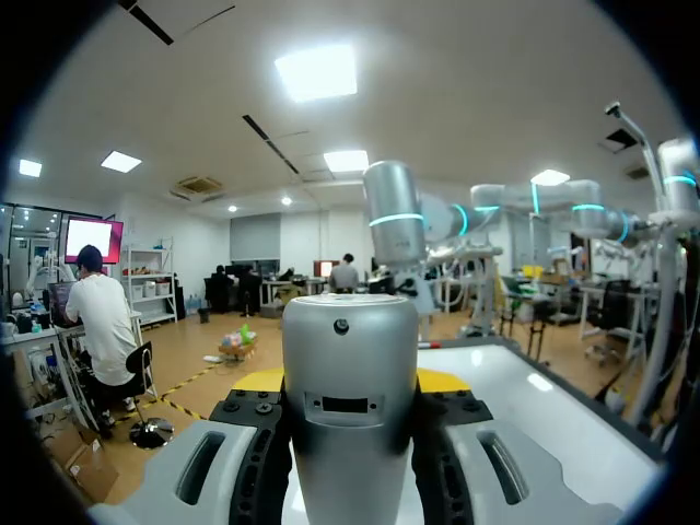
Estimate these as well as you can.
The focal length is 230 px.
- more remote of the spot at (436, 167) and the spot at (312, 253): The spot at (312, 253)
- the spot at (273, 301) z-depth: 4.85 m
- depth of the spot at (430, 159): 3.02 m
- depth reading for the spot at (166, 256): 3.65 m
